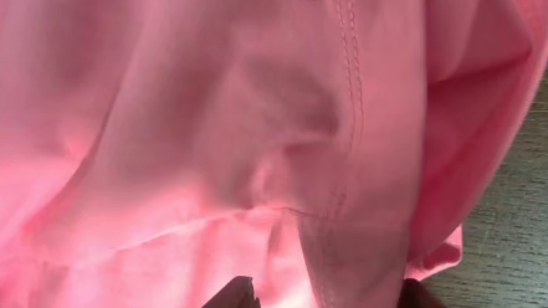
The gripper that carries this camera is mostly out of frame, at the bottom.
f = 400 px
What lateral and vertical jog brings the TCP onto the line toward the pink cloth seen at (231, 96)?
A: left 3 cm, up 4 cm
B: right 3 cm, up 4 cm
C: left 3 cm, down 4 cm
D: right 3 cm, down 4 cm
A
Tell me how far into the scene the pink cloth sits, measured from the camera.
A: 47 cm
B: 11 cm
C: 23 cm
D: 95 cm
B
